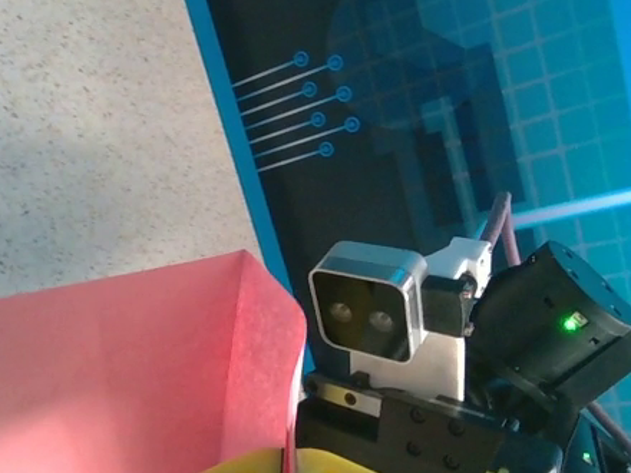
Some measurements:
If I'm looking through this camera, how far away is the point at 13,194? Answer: 36.2cm
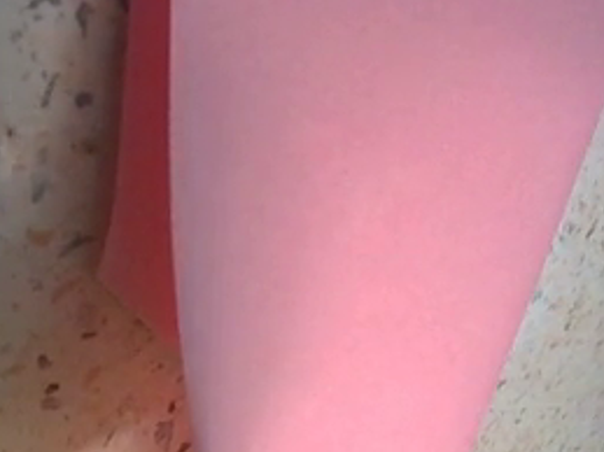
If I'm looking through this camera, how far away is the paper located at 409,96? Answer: 11.2cm
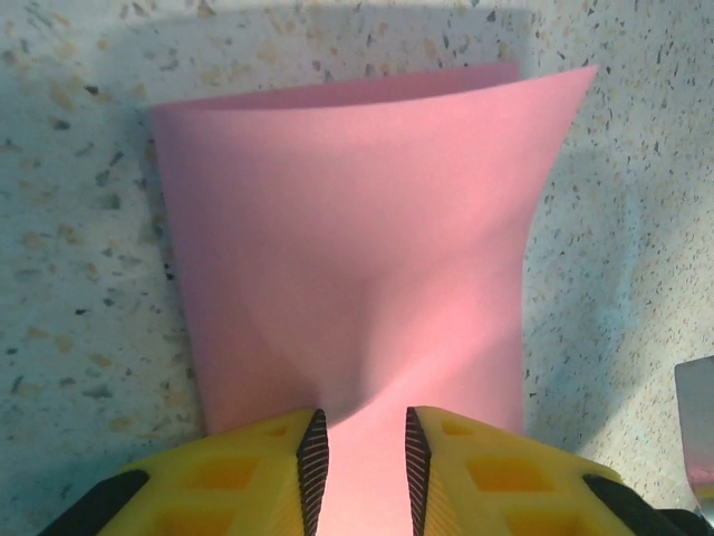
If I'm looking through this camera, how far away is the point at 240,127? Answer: 6.7cm
